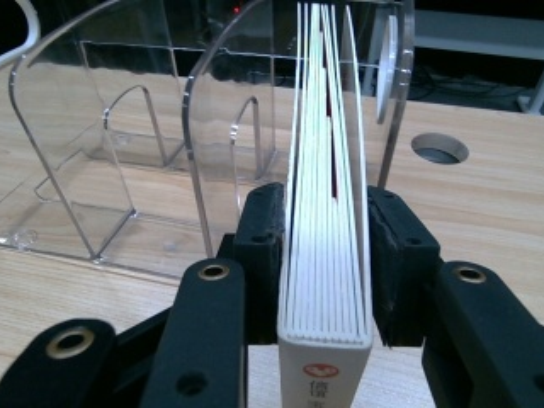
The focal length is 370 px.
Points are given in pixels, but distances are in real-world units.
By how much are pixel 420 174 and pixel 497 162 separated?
73 millimetres

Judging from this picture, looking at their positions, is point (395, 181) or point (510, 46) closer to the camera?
point (395, 181)

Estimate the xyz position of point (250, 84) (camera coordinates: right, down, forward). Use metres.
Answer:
(-0.013, -0.073, 0.225)

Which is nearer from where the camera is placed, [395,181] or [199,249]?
[199,249]

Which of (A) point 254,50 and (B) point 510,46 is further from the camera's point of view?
(B) point 510,46

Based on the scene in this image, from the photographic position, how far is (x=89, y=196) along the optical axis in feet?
0.711

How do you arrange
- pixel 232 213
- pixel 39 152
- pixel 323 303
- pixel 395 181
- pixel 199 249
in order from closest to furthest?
pixel 323 303 < pixel 39 152 < pixel 232 213 < pixel 199 249 < pixel 395 181

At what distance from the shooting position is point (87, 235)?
22.0 centimetres

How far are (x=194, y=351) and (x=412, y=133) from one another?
33.5 centimetres

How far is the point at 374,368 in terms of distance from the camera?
18.4 cm

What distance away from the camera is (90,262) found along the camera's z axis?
24.1 cm

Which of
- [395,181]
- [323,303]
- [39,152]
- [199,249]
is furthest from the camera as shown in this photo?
[395,181]

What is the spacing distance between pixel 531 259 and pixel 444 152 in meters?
0.142

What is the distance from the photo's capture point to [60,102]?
0.187m

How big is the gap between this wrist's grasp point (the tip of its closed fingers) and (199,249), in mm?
147

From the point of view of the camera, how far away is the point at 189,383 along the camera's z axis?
0.050 m

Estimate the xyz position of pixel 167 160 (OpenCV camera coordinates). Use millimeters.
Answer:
(-83, -35, 300)

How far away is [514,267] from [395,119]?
0.173 metres

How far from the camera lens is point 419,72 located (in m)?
1.978

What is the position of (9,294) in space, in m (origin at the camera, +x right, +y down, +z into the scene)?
(-0.155, 0.054, 0.225)

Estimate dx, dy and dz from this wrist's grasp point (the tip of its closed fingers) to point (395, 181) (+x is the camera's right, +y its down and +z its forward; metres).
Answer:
(0.085, -0.025, 0.180)

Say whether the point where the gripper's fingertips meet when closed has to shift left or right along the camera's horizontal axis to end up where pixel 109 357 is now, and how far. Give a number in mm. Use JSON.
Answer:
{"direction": "left", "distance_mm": 39}

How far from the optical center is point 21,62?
161 mm

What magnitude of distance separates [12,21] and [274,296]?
26.7 centimetres

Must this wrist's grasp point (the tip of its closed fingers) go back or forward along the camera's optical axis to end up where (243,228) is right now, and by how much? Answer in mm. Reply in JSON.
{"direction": "back", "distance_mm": 30}

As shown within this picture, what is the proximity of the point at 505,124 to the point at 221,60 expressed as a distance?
0.311 meters

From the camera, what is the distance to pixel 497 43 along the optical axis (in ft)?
4.896
